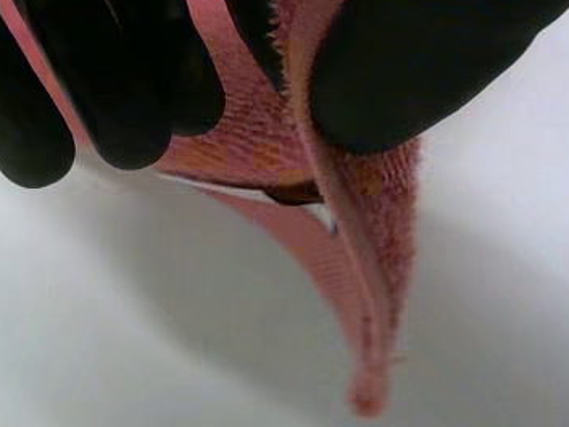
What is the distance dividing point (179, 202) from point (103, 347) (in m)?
0.06

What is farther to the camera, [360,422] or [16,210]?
[16,210]

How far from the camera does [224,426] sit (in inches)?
8.32

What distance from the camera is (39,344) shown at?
0.23m

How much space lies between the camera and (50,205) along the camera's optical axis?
0.24 meters

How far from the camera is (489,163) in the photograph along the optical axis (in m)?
0.22

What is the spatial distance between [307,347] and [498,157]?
0.300 ft

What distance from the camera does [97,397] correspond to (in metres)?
0.22

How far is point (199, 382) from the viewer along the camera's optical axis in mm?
217

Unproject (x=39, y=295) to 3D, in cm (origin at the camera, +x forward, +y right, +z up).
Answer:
(23.3, -9.3, -3.1)

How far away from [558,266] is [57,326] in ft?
0.57

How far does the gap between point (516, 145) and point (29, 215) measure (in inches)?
7.20

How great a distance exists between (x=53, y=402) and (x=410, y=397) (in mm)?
122

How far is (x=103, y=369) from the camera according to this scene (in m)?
0.22

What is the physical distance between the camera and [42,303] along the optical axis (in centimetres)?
23.2

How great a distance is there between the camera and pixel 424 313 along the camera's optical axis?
0.21 m

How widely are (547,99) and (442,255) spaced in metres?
0.07

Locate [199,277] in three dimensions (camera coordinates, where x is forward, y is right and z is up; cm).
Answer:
(22.8, -3.1, -2.3)

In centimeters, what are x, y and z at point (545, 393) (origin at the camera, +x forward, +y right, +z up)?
(20.5, 7.8, -5.4)
